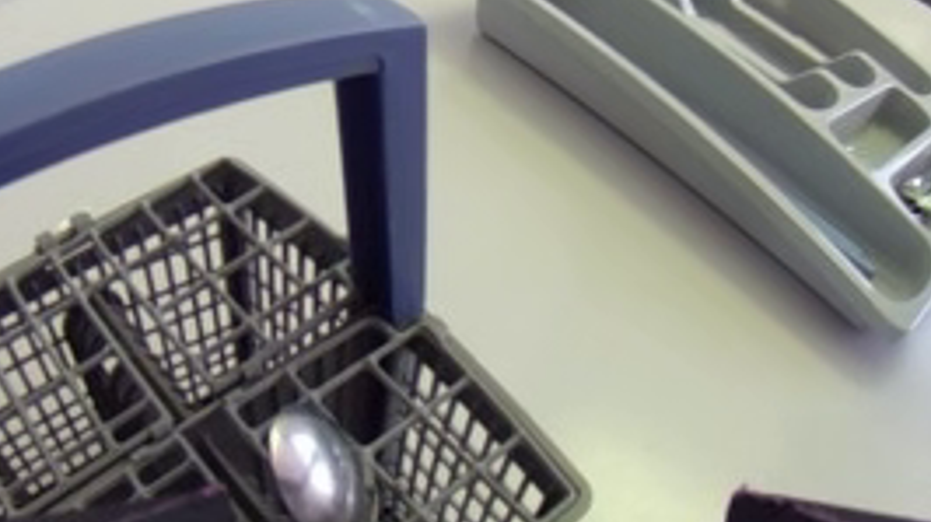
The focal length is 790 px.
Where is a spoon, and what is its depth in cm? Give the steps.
Pixel: (313, 453)
Edges: (277, 489), (360, 461)
Apparent size = sqrt((360 - 277)^2 + (489 - 461)^2) = 88 px
Actual size: about 1.7 cm
Distance from the camera = focal length * actual size / apparent size = 790 * 1.7 / 88 = 15.3 cm
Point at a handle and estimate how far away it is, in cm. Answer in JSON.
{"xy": [197, 61], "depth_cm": 10.5}
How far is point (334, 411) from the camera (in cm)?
18.6
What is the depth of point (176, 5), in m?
0.497
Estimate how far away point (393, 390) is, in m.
0.186
